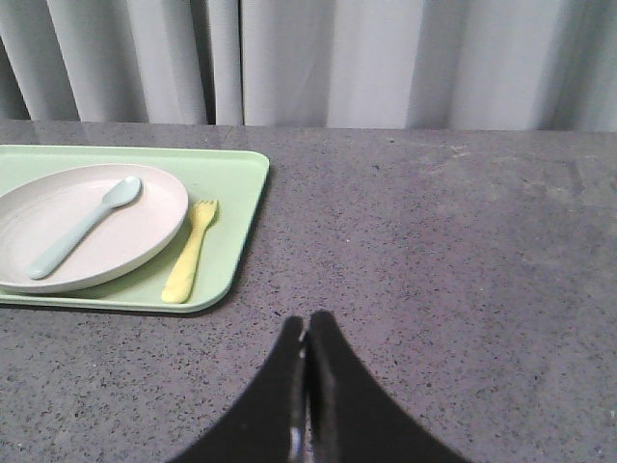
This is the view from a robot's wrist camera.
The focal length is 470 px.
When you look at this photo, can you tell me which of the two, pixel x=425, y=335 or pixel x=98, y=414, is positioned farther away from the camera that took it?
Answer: Pixel x=425, y=335
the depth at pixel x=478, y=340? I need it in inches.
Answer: Around 13.9 inches
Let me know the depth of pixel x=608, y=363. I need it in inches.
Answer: Around 13.2 inches
